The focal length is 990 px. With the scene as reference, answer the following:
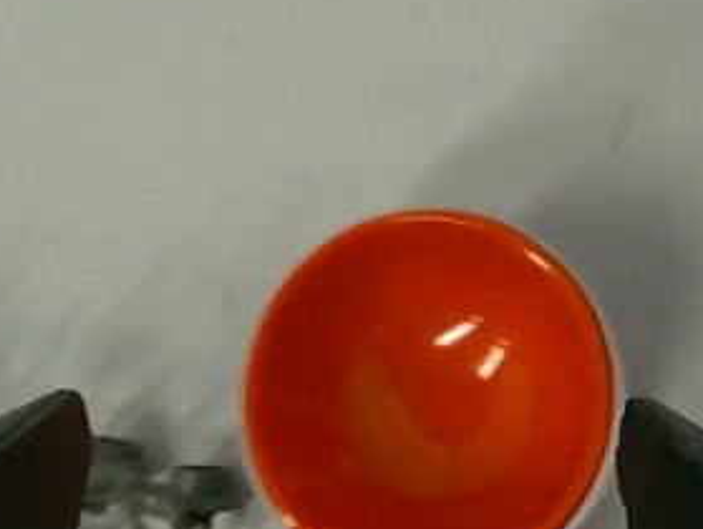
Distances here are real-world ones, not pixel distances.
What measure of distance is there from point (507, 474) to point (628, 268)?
10.8cm

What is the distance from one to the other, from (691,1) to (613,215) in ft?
0.291

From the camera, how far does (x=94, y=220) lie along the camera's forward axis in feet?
1.556

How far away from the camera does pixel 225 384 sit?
0.430m

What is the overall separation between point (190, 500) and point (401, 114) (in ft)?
0.593

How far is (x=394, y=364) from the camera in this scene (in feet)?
1.070

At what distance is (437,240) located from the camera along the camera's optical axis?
310 millimetres

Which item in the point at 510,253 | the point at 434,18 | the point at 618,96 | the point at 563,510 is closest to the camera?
the point at 563,510

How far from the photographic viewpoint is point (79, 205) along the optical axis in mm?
480

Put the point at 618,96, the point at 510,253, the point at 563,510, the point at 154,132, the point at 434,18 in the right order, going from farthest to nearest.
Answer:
1. the point at 154,132
2. the point at 434,18
3. the point at 618,96
4. the point at 510,253
5. the point at 563,510

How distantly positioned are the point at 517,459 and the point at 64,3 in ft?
1.117

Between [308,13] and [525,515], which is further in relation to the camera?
[308,13]

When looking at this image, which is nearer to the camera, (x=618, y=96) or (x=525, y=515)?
(x=525, y=515)

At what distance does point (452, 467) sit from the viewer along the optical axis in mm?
316

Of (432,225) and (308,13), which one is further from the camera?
(308,13)

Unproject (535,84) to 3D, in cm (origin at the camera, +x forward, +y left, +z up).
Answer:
(40.0, -7.4, 7.2)

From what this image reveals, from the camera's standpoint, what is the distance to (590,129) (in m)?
0.388

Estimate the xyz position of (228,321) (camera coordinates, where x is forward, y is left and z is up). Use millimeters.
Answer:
(436, 54, -25)

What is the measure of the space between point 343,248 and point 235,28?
0.189 metres

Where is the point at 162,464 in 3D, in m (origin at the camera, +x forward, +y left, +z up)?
(0.434, 0.082, -0.088)

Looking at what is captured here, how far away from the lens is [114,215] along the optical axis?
470 millimetres

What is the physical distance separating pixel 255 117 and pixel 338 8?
60mm

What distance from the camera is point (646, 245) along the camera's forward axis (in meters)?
0.371
